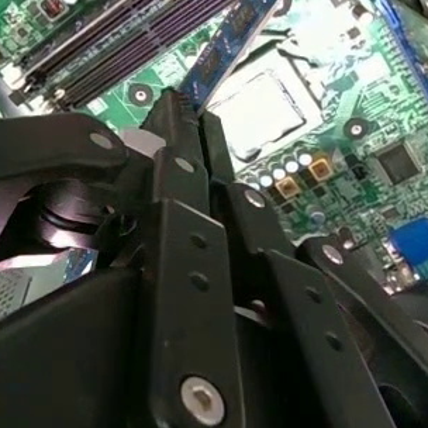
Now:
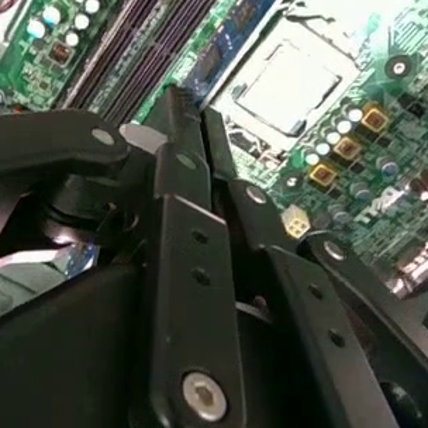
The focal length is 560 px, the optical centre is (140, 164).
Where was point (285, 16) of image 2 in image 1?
[276, 47]
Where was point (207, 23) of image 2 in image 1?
[203, 29]
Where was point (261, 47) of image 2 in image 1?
[246, 68]
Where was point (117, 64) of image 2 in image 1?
[104, 37]
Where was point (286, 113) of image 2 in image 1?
[245, 138]
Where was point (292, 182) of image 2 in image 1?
hidden
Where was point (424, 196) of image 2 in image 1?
hidden
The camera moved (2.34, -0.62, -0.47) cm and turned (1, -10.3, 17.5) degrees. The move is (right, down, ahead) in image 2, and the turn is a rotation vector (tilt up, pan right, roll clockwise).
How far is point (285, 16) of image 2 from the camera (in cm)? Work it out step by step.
In image 1: (276, 47)
Lens distortion: small
With the camera's turn undone = (276, 47) rotated by (-1, 10.3, -17.5) degrees = (343, -2)
Parallax in x = 343 - 285 = 58 px
Pixels from centre = 343 - 140 = 203 px
Depth = (focal length · move right - pixels from centre · move ahead) / parallax = (560 · 2.34 - 203 · (-0.47)) / 58 = (1310.4 - (-95.41)) / 58 = 1405.81 / 58 = 24.2 cm
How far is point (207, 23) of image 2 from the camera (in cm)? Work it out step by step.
In image 1: (203, 29)
Lens distortion: small
With the camera's turn undone = (203, 29) rotated by (-1, 10.3, -17.5) degrees = (262, 7)
Parallax in x = 262 - 207 = 55 px
Pixels from centre = 262 - 140 = 122 px
Depth = (focal length · move right - pixels from centre · move ahead) / parallax = (560 · 2.34 - 122 · (-0.47)) / 55 = (1310.4 - (-57.34)) / 55 = 1367.74 / 55 = 24.9 cm
